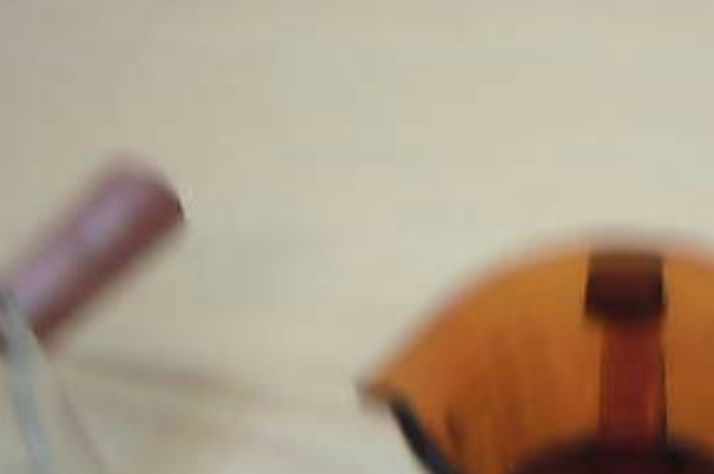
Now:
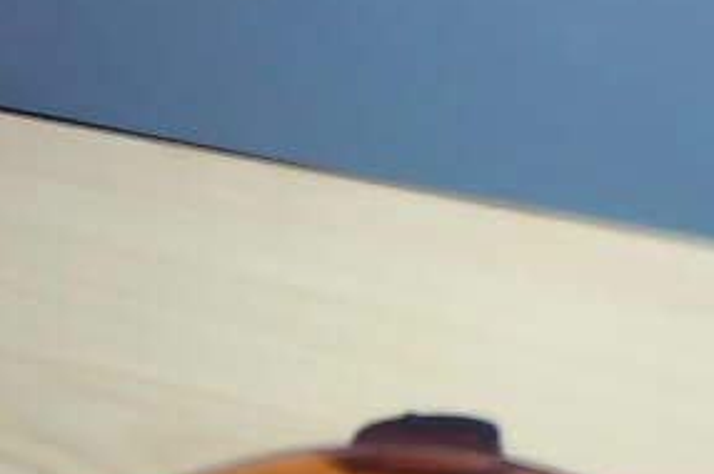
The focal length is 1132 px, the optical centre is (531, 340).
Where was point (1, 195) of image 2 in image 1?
out of view
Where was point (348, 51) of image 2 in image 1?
out of view
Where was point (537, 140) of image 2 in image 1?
out of view
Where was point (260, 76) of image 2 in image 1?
out of view
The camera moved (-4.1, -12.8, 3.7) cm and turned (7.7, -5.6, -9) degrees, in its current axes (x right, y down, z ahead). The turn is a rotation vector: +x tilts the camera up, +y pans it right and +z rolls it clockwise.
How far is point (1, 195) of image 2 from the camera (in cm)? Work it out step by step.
In image 1: out of view, so can't triangulate
Depth by eye ≈ 54.0 cm
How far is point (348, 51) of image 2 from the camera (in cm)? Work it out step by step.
In image 1: out of view, so can't triangulate
Depth by eye ≈ 51.1 cm
